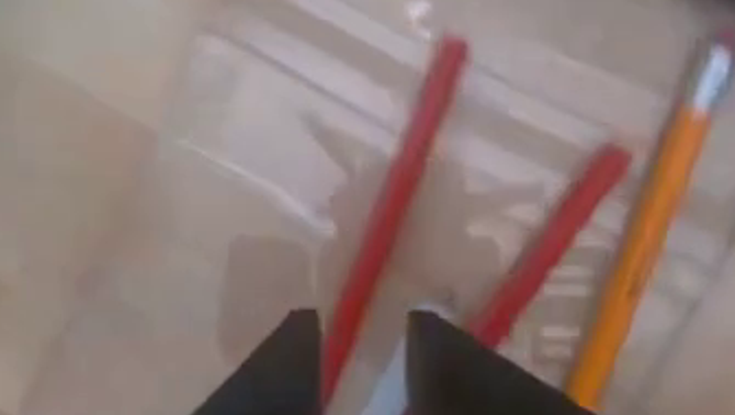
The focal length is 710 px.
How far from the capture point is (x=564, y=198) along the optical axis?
17.7 cm

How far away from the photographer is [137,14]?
18.2 centimetres

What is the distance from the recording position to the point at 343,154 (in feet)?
0.591

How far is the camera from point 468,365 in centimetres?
8.9

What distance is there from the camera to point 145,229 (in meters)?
0.184

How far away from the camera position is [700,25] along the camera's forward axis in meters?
0.174

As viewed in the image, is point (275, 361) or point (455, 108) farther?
point (455, 108)

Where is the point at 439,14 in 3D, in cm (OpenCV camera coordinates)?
(1.7, -4.7, 17.8)

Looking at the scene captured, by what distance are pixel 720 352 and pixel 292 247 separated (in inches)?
4.15

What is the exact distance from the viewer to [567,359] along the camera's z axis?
17.8 centimetres

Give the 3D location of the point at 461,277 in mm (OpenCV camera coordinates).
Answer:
(23, 17, 179)

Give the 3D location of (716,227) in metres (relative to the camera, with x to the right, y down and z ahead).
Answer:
(0.081, 0.005, 0.175)

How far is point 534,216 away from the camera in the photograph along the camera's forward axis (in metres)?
0.178

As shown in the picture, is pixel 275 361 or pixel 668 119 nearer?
pixel 275 361

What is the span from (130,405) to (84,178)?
0.062 metres

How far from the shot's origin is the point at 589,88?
17.6 cm

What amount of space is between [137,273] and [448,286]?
81 mm

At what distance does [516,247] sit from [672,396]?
0.051 m

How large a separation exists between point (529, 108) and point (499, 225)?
1.13 inches

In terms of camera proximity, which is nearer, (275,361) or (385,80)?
(275,361)

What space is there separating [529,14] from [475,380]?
0.117 m
